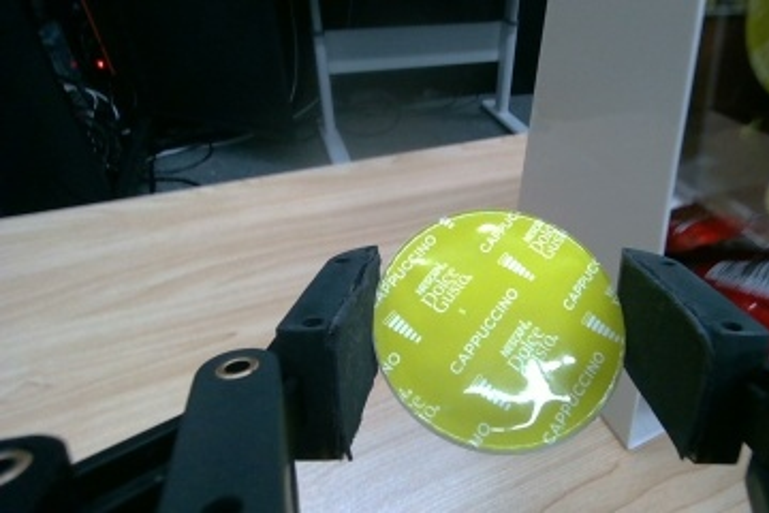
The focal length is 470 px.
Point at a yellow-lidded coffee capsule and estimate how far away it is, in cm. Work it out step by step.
Pixel: (498, 315)
Edges: (374, 332), (622, 332)
Size in the image = 622 - 374 = 248 px
True size ≈ 4.5 cm
Distance = focal length × true size / size in the image = 470 × 4.5 / 248 = 8.5 cm
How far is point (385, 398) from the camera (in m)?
0.250
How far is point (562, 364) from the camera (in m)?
0.080
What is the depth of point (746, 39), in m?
0.136
